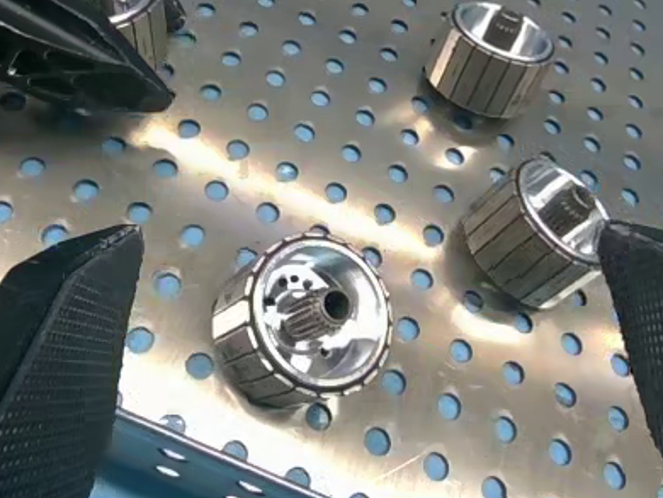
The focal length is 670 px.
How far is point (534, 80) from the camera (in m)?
0.203
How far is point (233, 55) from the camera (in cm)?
21.0
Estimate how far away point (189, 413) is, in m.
0.147
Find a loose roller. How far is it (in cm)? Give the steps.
Pixel: (303, 320)
Edge pixels: (215, 341), (388, 298)
Size in the image = sqrt((388 - 215)**2 + (341 - 298)**2) = 178 px
Real size ~ 3.9 cm
Depth = focal length * real size / size in the image = 670 * 3.9 / 178 = 14.7 cm
